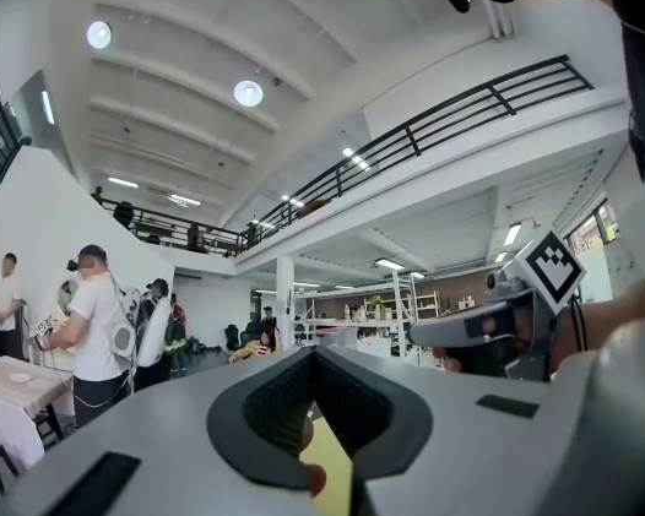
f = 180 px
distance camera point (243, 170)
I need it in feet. 20.2 feet
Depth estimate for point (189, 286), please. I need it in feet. 16.3 feet
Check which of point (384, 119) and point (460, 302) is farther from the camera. point (460, 302)
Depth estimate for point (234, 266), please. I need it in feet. 16.6 feet
